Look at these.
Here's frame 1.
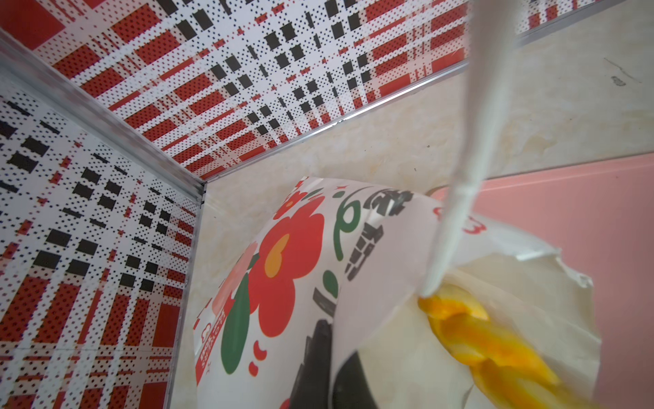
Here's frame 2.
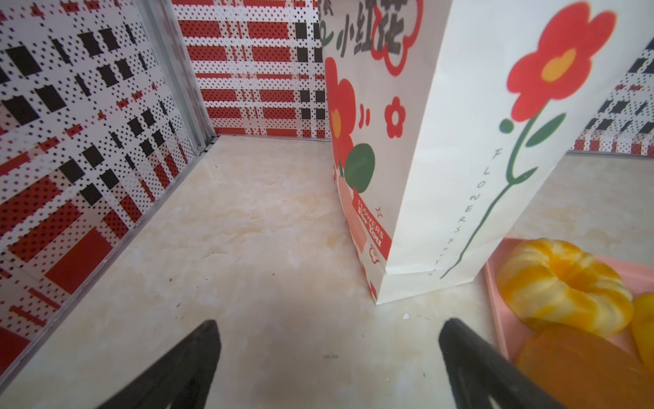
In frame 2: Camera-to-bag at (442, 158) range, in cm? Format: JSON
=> {"estimate_cm": 12.0}
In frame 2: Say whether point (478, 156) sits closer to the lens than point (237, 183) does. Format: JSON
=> {"estimate": true}
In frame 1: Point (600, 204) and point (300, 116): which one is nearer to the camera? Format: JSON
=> {"estimate": "point (600, 204)"}
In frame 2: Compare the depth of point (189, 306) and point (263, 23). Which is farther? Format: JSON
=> {"estimate": "point (263, 23)"}
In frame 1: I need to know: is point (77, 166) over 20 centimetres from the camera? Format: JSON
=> {"estimate": true}
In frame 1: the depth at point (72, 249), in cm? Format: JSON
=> {"estimate_cm": 32.9}
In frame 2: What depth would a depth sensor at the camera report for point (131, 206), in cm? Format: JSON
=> {"estimate_cm": 35.5}
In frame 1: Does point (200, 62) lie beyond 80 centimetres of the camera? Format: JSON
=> {"estimate": false}
